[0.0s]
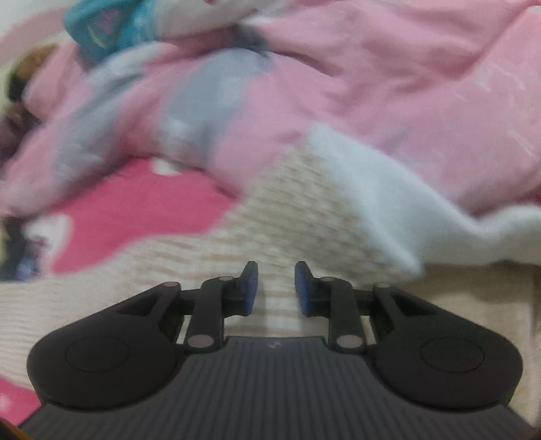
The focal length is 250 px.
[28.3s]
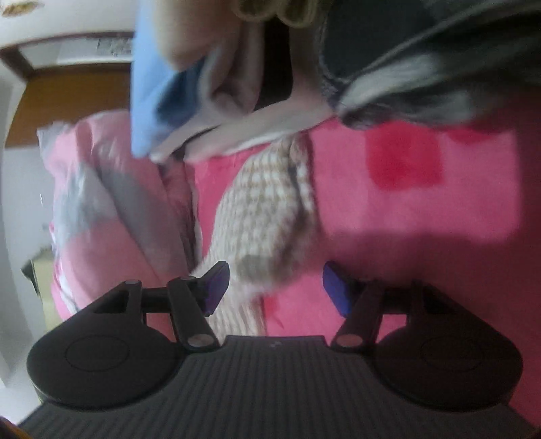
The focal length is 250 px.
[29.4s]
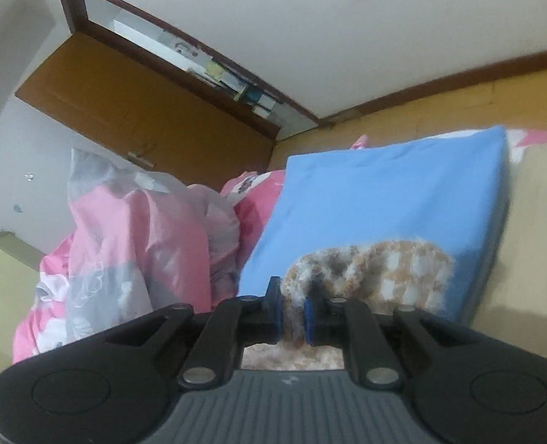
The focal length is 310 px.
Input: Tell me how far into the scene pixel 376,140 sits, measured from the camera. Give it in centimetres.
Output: approx. 136.7 cm
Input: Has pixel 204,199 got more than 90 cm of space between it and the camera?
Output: nope
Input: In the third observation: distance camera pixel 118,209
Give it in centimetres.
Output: approx. 47.9 cm
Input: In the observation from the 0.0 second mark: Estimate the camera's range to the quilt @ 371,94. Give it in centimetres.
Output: approx. 18.8 cm
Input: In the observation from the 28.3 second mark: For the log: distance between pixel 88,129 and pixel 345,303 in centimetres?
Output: approx. 51.9 cm
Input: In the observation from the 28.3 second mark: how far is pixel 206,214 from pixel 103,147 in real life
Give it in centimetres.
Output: approx. 23.3 cm
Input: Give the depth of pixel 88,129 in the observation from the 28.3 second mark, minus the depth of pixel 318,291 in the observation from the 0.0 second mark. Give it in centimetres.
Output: 27.5 cm
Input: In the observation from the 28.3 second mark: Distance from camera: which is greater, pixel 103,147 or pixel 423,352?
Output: pixel 103,147
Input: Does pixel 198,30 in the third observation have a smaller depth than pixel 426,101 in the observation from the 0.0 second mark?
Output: nope
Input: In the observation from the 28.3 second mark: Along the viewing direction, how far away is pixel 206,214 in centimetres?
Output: approx. 36.8 cm
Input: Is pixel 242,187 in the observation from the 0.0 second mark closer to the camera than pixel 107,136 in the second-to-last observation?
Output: yep
